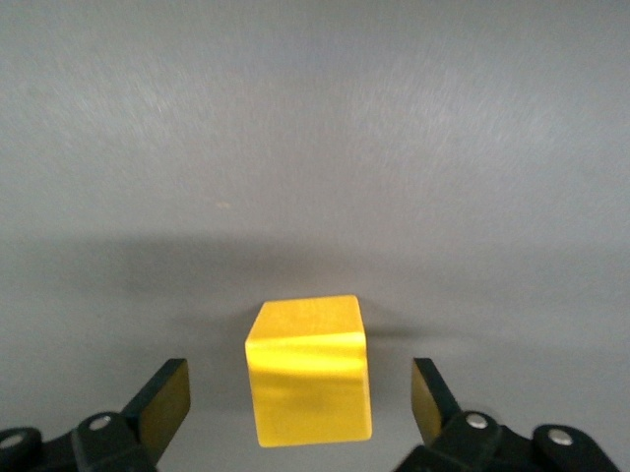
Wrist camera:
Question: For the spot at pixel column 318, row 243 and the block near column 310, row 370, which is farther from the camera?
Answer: spot at pixel column 318, row 243

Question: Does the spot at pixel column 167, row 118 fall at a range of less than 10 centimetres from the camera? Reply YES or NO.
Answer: NO

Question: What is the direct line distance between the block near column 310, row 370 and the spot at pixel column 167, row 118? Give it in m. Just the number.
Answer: 0.137

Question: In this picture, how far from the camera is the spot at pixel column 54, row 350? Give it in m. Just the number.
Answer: 0.205

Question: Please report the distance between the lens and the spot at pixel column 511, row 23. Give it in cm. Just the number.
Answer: 18.2

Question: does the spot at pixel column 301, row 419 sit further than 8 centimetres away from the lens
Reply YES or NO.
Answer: YES

